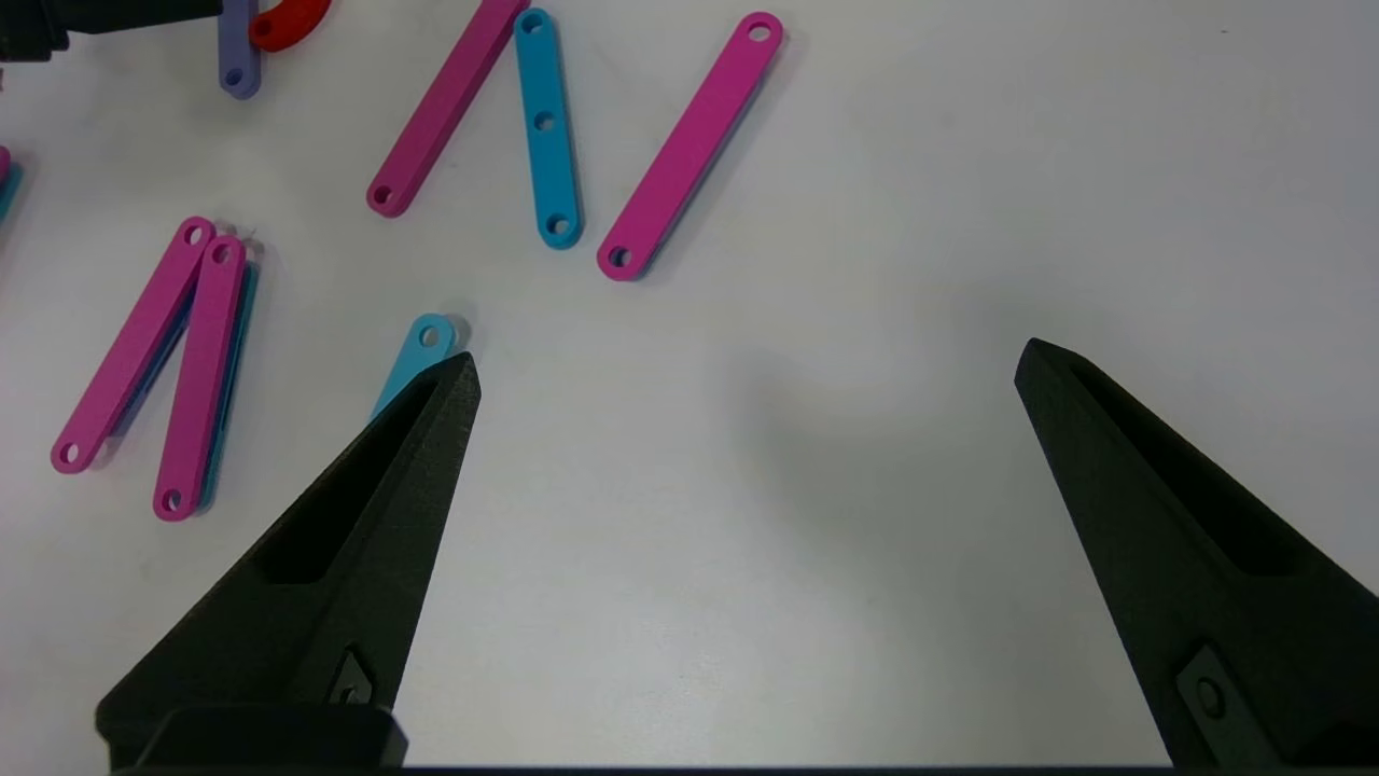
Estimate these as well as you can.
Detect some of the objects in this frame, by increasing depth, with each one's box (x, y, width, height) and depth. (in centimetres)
1. magenta plastic strip: [598, 12, 186, 269], 28.4 cm
2. blue plastic strip: [371, 314, 86, 106], 29.6 cm
3. blue plastic strip: [514, 9, 70, 241], 29.9 cm
4. magenta plastic strip: [153, 235, 93, 287], 31.2 cm
5. magenta plastic strip: [367, 0, 162, 218], 31.6 cm
6. magenta plastic strip: [51, 218, 164, 256], 31.8 cm
7. blue plastic strip: [219, 0, 42, 100], 34.4 cm

